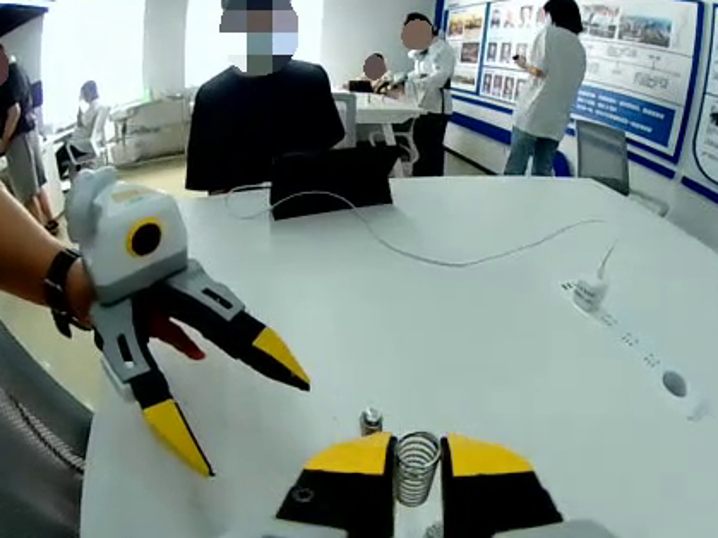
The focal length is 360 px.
the point at <403, 124>-the point at <406, 281> closer to camera ... The point at <406, 281>.
the point at <573, 298> range from camera ... 1.3 feet.
deeper of the point at <641, 96> and the point at <139, 156> ... The point at <139, 156>.
lens-to-point at <177, 127> distance ... 12.5 feet.
